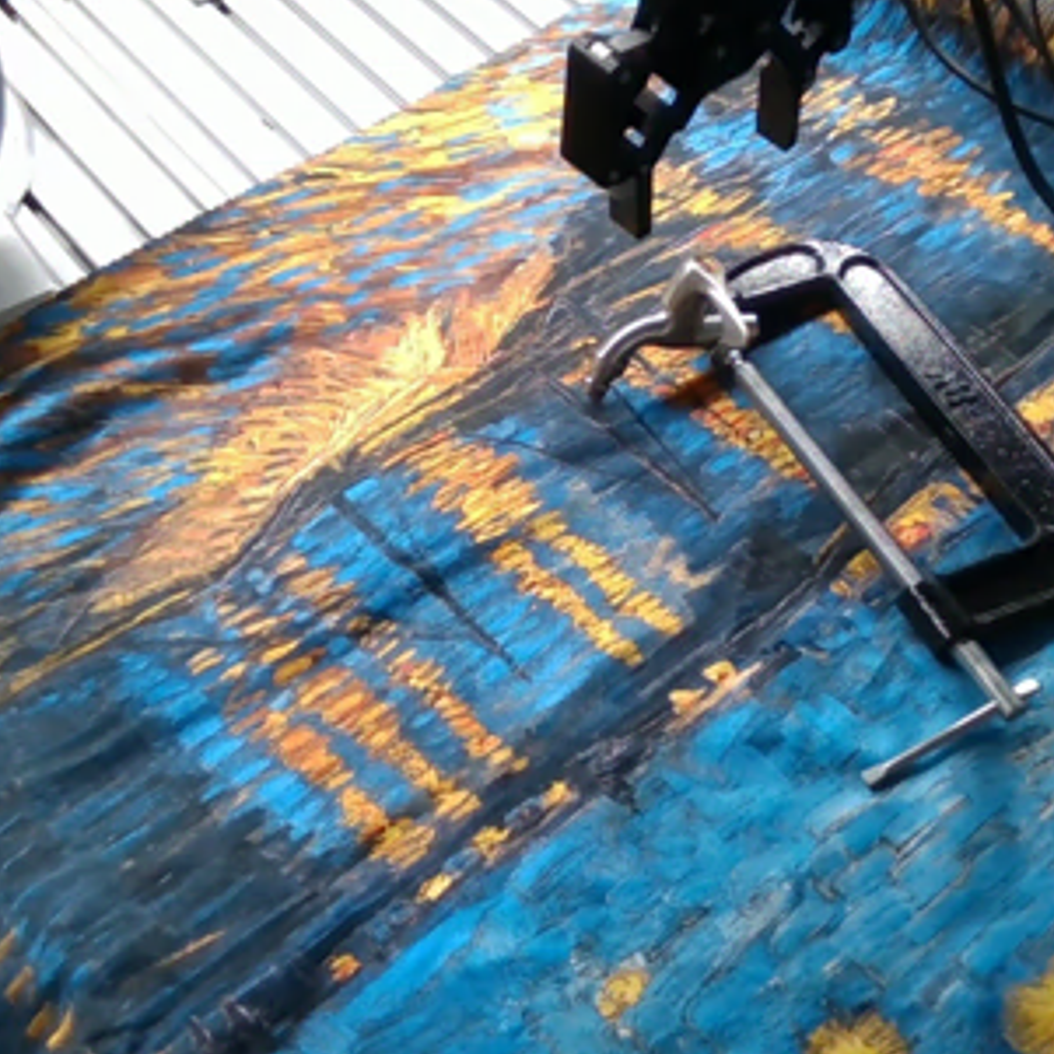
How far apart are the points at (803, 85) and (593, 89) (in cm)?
12.7
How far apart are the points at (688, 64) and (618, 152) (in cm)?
4.6
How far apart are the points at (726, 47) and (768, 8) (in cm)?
2.8
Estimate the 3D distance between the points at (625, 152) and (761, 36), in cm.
7.4
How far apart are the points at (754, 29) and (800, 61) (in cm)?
4.8
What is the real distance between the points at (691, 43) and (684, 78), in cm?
1.4
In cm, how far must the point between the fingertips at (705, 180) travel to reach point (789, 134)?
4.5
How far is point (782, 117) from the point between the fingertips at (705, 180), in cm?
4.7
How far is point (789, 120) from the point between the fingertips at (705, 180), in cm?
4.8
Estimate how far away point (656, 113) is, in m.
0.678
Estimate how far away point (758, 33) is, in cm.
67.9
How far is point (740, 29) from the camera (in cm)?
68.0
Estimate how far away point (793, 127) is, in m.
0.752
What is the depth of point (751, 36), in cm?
68.8
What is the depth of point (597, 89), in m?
0.651
